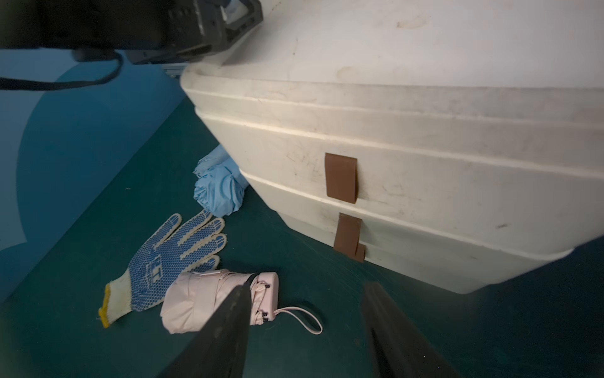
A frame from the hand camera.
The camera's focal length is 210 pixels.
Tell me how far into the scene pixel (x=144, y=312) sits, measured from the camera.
About 33.4 centimeters from the camera.
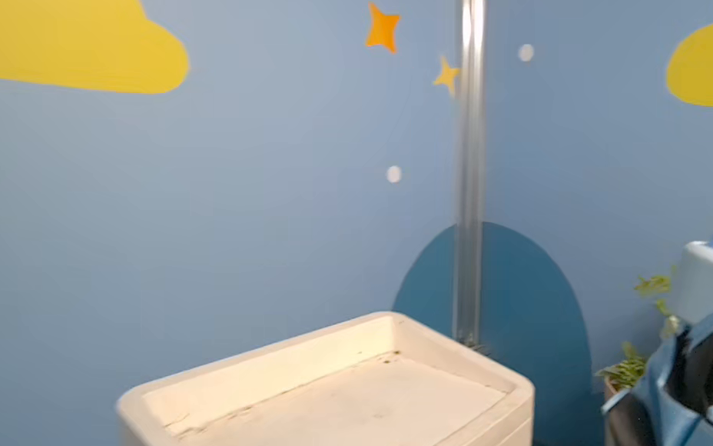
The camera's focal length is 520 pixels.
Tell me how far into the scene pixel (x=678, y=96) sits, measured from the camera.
About 60.9 centimeters from the camera.
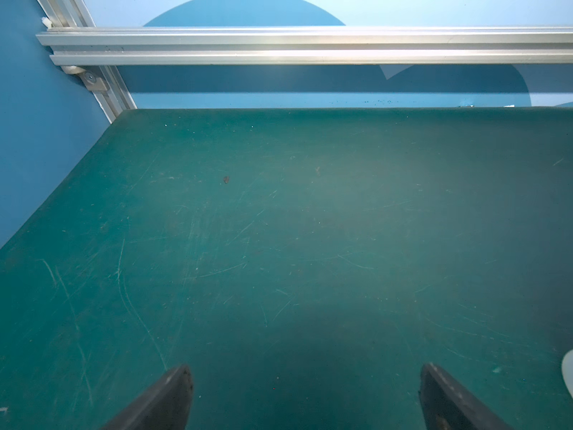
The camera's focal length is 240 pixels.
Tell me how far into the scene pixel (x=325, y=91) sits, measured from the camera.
About 35.8 centimeters from the camera.
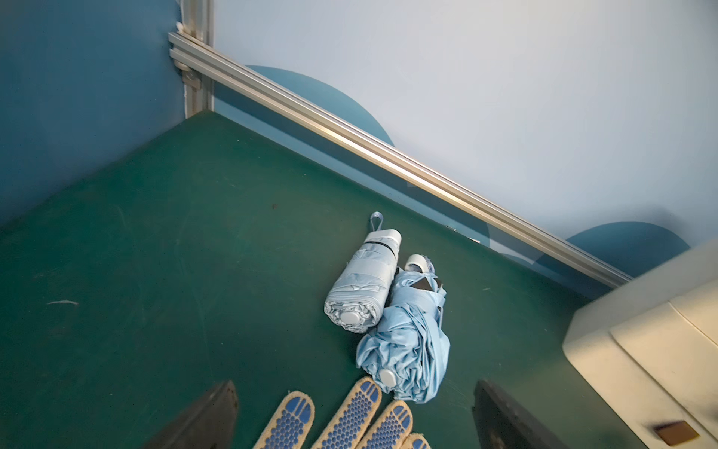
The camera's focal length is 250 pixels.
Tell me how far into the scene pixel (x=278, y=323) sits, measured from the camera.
About 25.6 centimeters from the camera.
